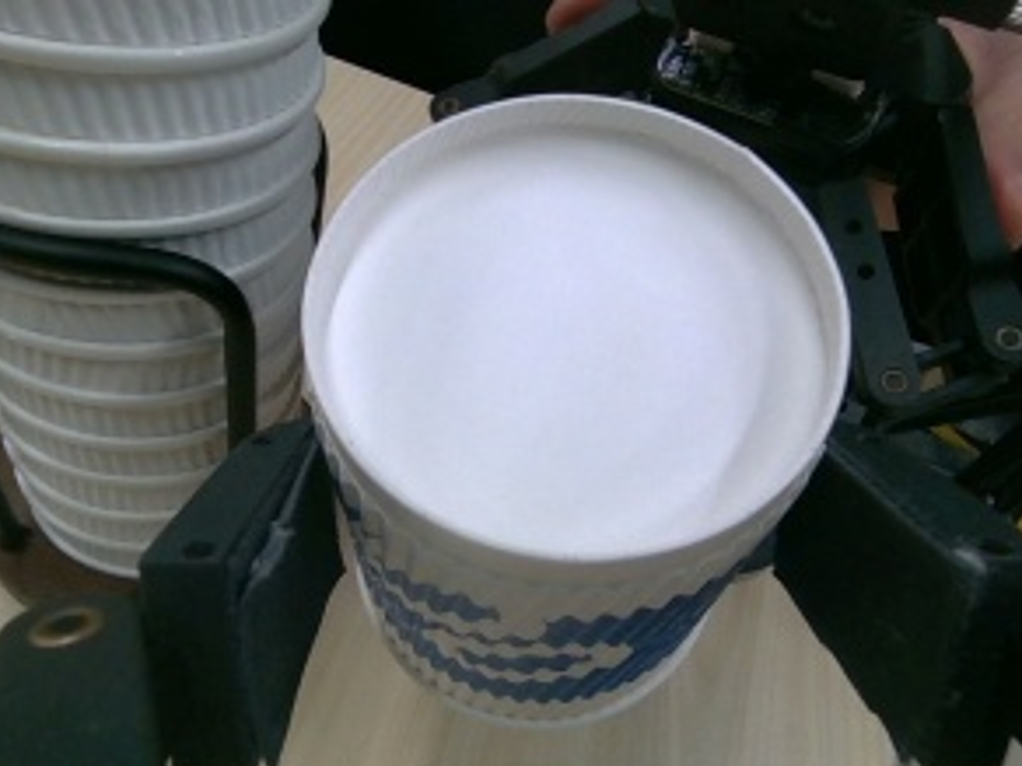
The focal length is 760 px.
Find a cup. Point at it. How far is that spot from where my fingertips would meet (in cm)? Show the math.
Where the fingertips would meet: pixel (556, 463), depth: about 11.2 cm
Cup: pixel (575, 306), depth: about 7.9 cm
Ahead = object depth - fingertip depth = 7.9 - 11.2 = -3.3 cm
Right of the fingertips: about -0.1 cm
Down from the fingertips: about -1.8 cm
Total distance = sqrt(ahead^2 + right^2 + down^2) = sqrt((-3.3)^2 + (-0.1)^2 + (-1.8)^2) = 3.8 cm
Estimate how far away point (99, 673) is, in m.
0.06
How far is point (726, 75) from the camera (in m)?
0.16
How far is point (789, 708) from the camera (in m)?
0.25
